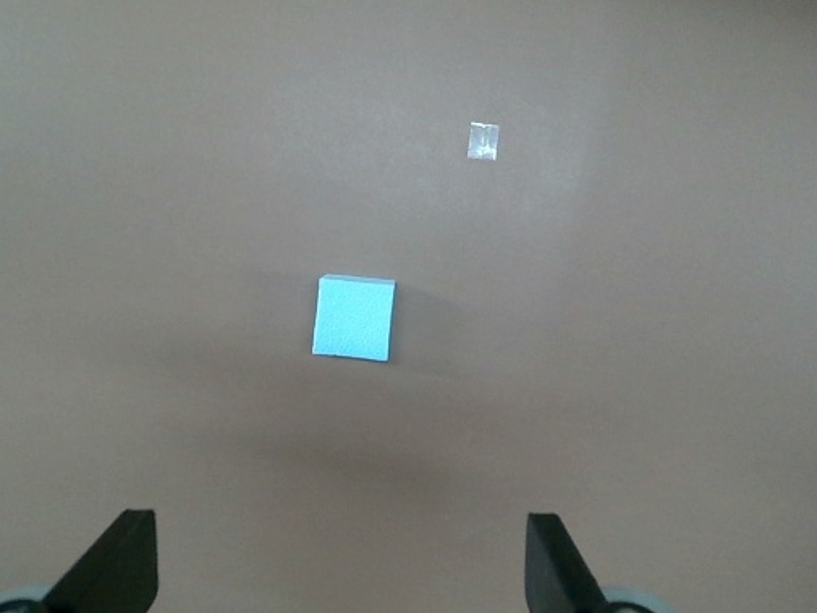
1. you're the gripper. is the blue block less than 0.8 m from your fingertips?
Yes
